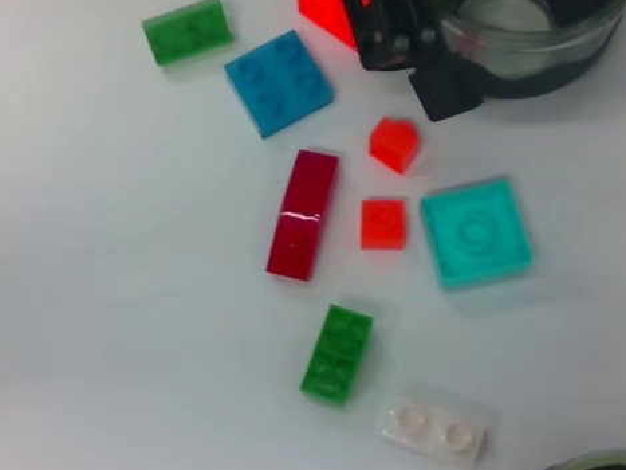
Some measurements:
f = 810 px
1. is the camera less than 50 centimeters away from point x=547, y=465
yes
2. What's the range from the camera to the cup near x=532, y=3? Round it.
33 centimeters
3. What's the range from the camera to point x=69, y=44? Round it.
34 centimeters
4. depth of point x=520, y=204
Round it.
30 centimeters
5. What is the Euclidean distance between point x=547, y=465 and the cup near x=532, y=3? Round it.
18 centimeters
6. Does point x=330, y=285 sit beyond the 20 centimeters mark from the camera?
yes
